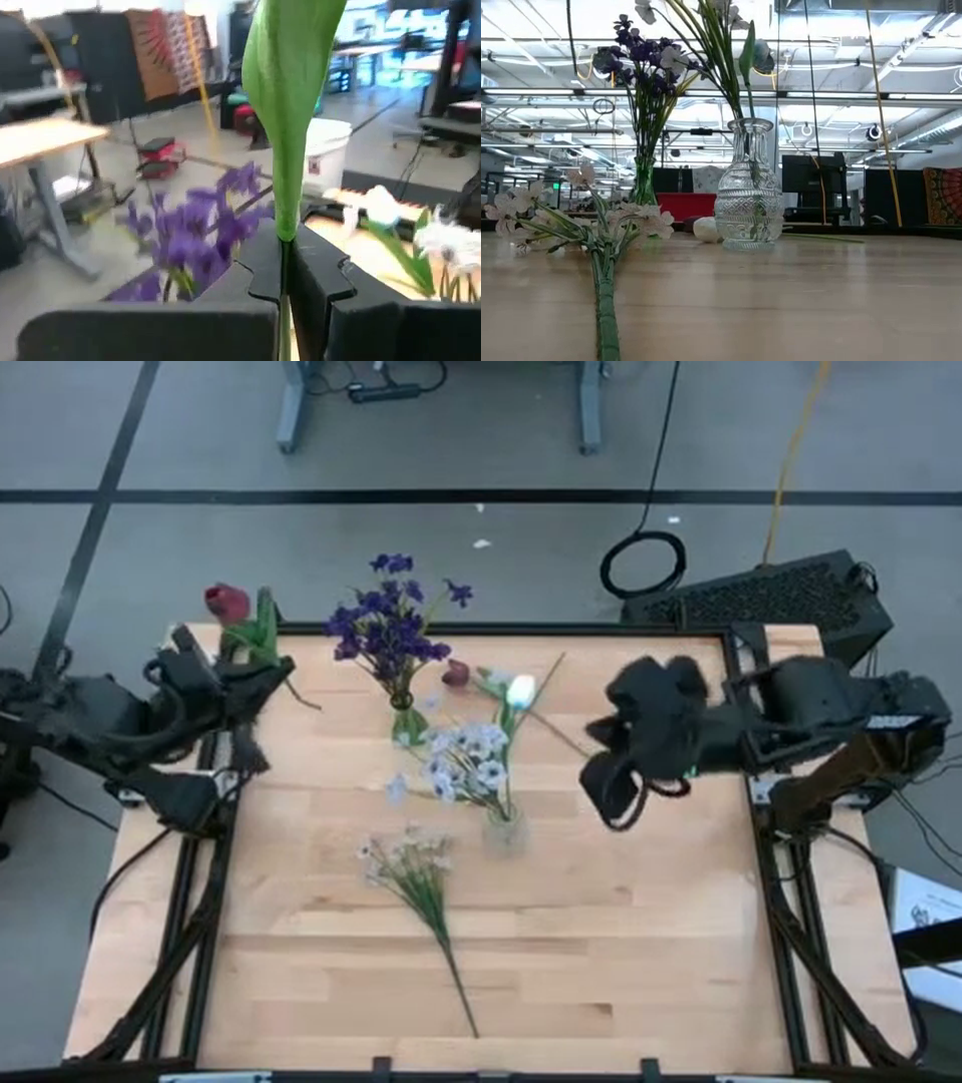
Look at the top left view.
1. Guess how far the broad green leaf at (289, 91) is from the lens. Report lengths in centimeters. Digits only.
8.2
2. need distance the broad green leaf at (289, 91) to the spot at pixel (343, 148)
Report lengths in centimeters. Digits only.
261.5
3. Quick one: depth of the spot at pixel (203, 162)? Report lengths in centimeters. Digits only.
371.4
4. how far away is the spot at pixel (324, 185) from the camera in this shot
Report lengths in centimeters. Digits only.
265.8
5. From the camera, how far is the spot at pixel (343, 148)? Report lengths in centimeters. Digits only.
255.9
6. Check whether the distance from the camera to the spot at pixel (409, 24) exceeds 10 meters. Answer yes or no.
no
